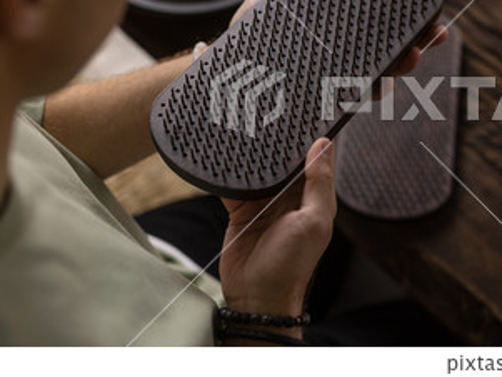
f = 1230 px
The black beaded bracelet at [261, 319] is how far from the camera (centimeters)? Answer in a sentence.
The black beaded bracelet at [261, 319] appears at a camera distance of 95.1 cm.
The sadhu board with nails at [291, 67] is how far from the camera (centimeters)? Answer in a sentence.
The sadhu board with nails at [291, 67] appears at a camera distance of 92.9 cm.
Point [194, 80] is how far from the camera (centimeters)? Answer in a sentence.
Point [194, 80] appears at a camera distance of 92.9 cm.
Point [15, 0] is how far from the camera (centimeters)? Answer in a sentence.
Point [15, 0] appears at a camera distance of 68.3 cm.
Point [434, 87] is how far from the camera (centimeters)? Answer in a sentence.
Point [434, 87] appears at a camera distance of 114.4 cm.
